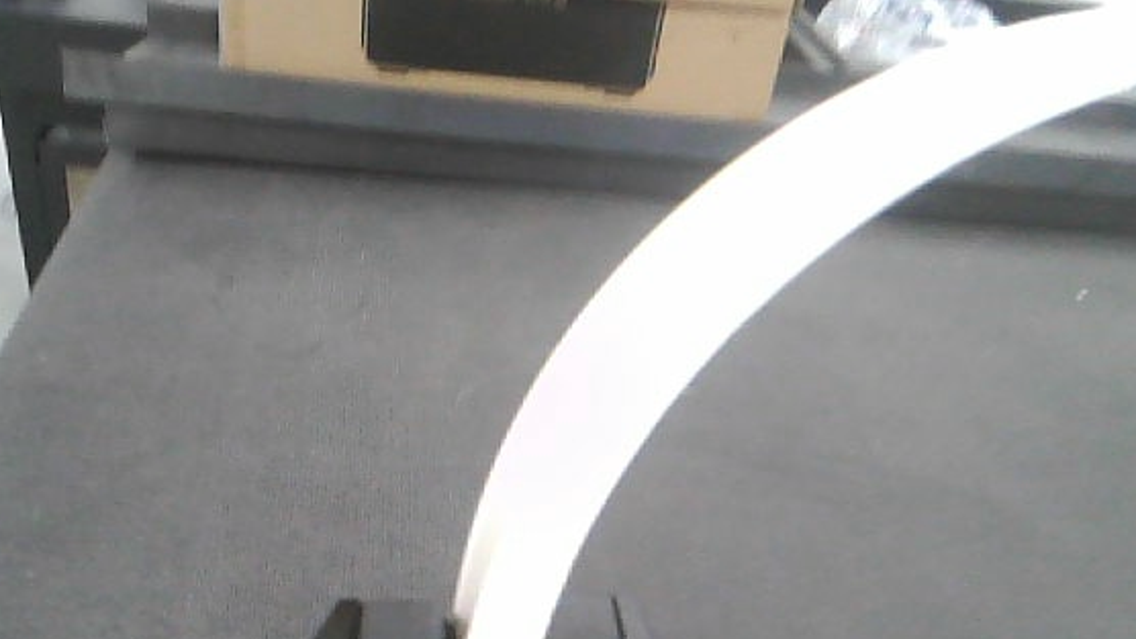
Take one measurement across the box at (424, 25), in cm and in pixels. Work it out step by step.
Real size ≈ 46.5 cm
Edges: (223, 25), (787, 25)
Size in pixels = 787 - 223 = 564 px
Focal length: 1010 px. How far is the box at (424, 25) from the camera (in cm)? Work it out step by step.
Depth = focal length × real size / size in pixels = 1010 × 46.5 / 564 = 83.3 cm
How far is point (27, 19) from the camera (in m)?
1.153
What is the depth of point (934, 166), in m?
0.097
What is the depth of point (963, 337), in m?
0.778
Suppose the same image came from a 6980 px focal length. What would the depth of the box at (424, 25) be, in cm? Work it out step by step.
Depth = focal length × real size / size in pixels = 6980 × 46.5 / 564 = 575.5 cm
